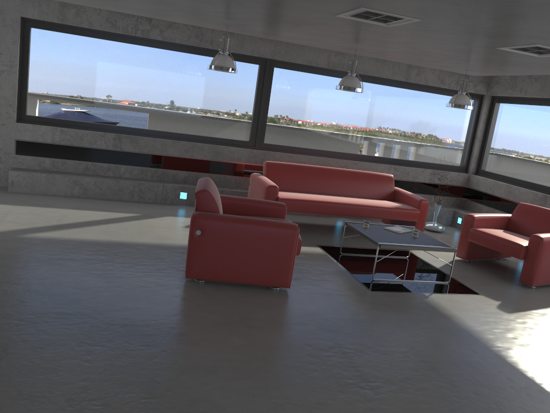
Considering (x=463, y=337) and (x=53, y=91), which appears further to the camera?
(x=53, y=91)

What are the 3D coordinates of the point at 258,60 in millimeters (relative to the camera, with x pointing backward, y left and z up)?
(-8351, 269, 2381)

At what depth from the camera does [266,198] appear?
23.4 feet

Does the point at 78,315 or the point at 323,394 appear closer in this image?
the point at 323,394

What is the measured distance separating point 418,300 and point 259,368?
2.41m

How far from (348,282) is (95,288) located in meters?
2.61

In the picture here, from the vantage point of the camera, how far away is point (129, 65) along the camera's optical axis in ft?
25.9

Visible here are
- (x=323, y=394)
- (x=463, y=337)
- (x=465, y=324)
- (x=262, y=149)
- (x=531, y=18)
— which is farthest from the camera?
(x=262, y=149)

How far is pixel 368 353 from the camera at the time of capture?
3991mm

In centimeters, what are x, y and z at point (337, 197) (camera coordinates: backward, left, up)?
(-786, -96, 14)

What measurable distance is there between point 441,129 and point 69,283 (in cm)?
742

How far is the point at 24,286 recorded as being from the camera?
4.30 m

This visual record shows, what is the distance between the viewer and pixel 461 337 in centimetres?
456

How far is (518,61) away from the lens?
6.02 m

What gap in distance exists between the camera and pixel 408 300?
5.31 metres

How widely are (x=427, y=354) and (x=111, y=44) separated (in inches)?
249

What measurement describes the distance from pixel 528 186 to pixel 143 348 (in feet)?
24.0

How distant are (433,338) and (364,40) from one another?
3528 millimetres

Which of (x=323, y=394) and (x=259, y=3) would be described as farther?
(x=259, y=3)

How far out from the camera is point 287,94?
28.4 feet

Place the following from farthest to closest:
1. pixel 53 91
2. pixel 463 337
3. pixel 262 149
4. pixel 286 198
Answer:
pixel 262 149, pixel 53 91, pixel 286 198, pixel 463 337

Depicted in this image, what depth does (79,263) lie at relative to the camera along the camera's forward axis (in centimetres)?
500

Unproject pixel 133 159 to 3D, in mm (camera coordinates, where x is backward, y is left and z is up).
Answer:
(-8081, 2224, 740)
